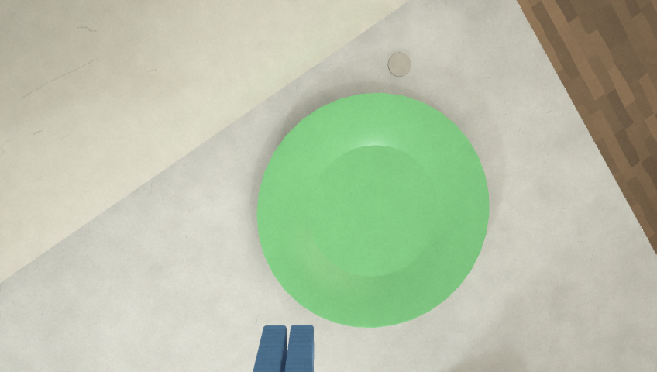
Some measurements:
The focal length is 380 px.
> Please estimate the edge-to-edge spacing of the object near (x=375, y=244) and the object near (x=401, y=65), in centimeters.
3 centimeters.
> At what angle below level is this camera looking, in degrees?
81°.
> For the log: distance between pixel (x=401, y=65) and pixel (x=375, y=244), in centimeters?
20 centimeters.
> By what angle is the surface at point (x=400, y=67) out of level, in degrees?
0°.
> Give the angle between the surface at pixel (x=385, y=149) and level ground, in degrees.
2°.
